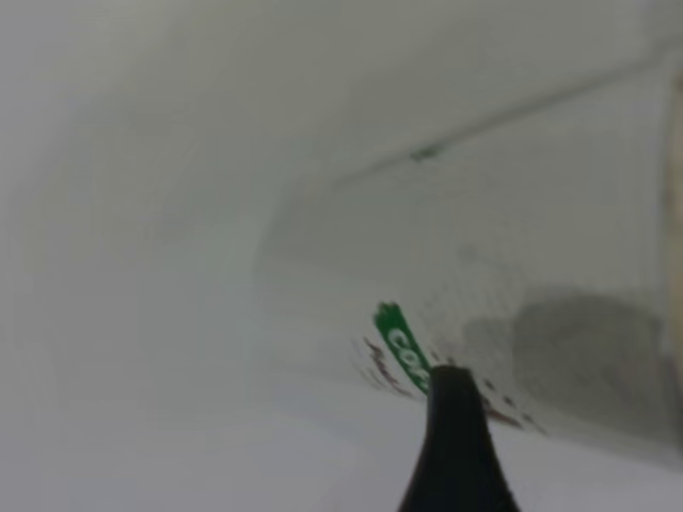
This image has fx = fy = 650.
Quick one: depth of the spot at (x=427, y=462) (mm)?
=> 92 mm
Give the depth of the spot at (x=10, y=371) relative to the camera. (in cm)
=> 37.5 cm
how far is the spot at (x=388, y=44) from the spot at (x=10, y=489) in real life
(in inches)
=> 13.8 in
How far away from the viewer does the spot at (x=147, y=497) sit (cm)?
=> 34.6 cm
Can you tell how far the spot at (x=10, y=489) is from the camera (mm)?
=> 397 mm
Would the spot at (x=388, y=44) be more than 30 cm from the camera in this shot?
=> No
